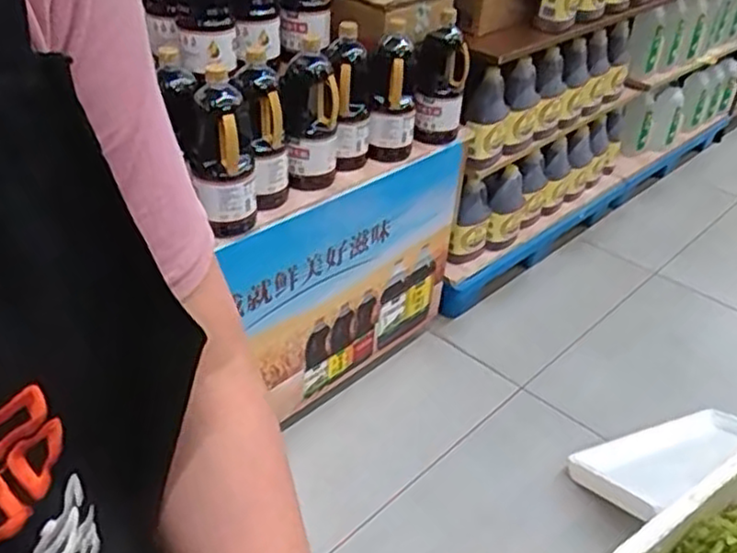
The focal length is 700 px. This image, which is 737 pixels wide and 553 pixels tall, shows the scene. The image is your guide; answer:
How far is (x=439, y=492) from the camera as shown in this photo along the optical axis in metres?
1.70

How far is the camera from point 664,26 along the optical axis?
224.9 centimetres

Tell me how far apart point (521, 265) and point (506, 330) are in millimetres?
237

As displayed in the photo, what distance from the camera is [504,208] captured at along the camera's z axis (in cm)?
204.2

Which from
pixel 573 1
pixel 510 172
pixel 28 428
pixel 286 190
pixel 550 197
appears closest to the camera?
pixel 28 428

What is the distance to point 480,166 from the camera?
1784 millimetres

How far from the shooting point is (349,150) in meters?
1.43

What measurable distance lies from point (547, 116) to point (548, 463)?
92.3 cm

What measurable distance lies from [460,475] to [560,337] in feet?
1.80

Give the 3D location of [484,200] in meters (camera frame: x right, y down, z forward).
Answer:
(0.318, -0.208, 1.923)

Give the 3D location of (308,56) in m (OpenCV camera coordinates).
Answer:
(-0.109, -0.400, 1.276)

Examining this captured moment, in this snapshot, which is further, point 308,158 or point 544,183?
point 544,183

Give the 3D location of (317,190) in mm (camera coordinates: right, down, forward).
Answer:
(-102, -171, 1400)

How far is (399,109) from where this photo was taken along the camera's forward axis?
57.49 inches

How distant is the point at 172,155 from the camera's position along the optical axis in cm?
30.4

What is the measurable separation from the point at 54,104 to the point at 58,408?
4.16 inches

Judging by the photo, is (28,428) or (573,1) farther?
(573,1)

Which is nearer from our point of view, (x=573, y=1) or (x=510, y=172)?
(x=573, y=1)

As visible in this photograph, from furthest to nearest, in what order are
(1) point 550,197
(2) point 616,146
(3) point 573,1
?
(2) point 616,146 → (1) point 550,197 → (3) point 573,1

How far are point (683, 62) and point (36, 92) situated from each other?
2.58m

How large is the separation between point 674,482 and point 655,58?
55.94 inches

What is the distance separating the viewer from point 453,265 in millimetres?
1950

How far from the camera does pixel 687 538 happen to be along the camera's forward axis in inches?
48.63
